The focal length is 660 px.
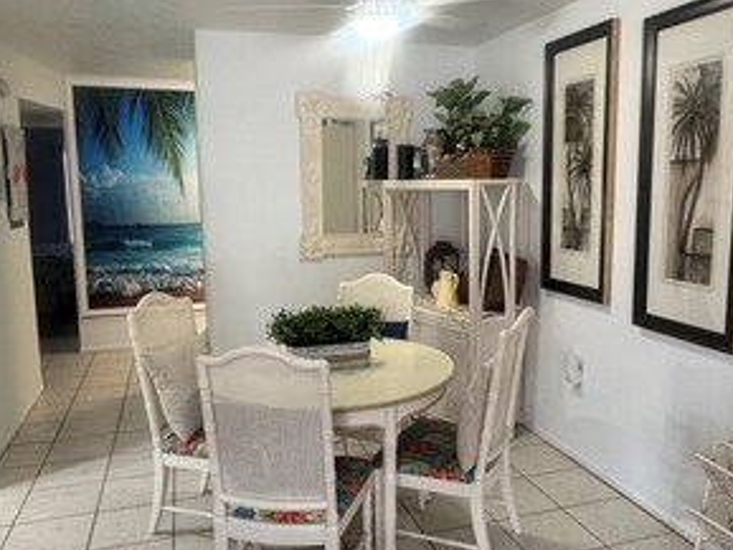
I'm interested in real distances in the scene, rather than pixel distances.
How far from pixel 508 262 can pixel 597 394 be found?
0.80 metres

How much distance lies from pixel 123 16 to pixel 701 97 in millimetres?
2758

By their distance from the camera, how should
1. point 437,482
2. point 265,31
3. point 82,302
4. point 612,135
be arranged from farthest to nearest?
point 82,302 > point 265,31 > point 612,135 > point 437,482

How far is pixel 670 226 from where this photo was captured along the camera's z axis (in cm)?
254

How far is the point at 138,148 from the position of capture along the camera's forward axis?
5.79 metres

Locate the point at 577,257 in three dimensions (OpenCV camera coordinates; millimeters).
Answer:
(1045, -83, 3182)

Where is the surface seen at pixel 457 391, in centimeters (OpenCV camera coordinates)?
(46, 58, 320)

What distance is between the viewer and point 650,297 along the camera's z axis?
2.67 m

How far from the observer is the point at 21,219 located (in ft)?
14.4

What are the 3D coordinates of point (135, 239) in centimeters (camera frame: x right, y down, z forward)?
(-201, -30, 590)

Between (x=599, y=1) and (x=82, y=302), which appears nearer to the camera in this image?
(x=599, y=1)

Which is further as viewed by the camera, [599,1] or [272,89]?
[272,89]

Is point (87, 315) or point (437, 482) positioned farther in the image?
point (87, 315)

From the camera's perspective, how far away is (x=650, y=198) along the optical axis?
8.61ft

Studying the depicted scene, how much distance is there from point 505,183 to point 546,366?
3.38 feet

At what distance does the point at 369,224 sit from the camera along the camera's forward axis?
4.02m

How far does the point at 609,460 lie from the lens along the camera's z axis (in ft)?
9.99

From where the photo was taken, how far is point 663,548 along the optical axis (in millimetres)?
2518

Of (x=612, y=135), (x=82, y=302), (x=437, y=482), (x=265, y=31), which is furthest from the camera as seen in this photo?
(x=82, y=302)

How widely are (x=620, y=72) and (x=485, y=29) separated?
1.07 meters

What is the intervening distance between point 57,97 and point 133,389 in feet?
7.92

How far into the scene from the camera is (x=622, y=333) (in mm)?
2901

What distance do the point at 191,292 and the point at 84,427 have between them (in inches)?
88.6
